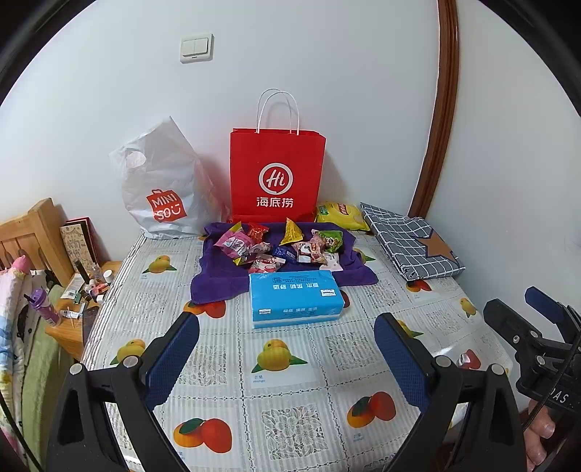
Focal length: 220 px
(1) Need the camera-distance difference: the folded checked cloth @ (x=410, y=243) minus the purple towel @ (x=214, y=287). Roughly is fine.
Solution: My estimate is 210 mm.
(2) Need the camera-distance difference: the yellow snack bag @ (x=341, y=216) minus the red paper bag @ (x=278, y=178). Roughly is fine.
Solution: My estimate is 121 mm.
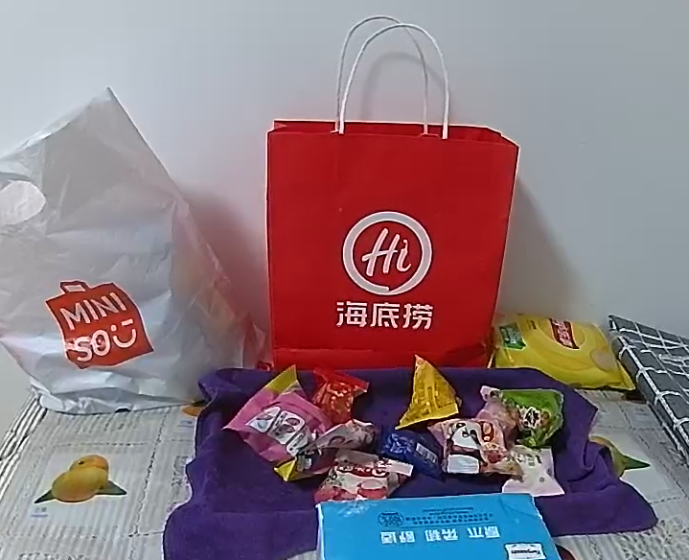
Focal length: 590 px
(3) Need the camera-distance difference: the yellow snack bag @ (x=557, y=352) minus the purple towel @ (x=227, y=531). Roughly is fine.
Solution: My estimate is 255 mm.
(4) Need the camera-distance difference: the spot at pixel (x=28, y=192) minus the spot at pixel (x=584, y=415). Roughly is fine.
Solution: My estimate is -113 mm.
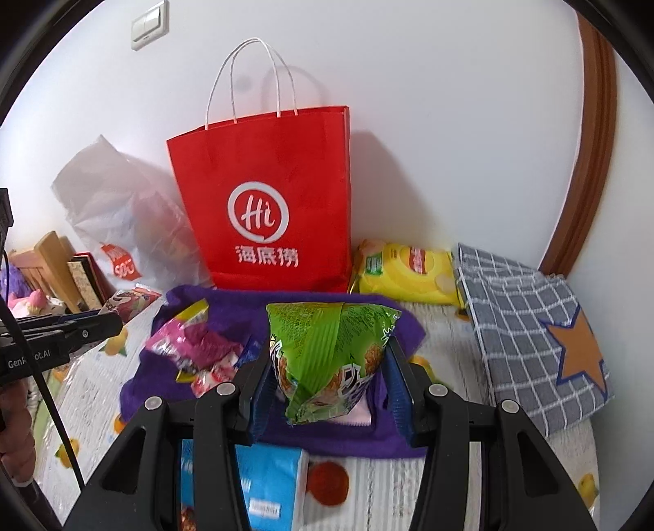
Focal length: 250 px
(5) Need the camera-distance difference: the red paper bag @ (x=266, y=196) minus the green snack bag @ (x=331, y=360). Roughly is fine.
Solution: My estimate is 194 mm.
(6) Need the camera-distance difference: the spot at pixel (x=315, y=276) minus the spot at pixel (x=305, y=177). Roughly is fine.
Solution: My estimate is 90 mm.
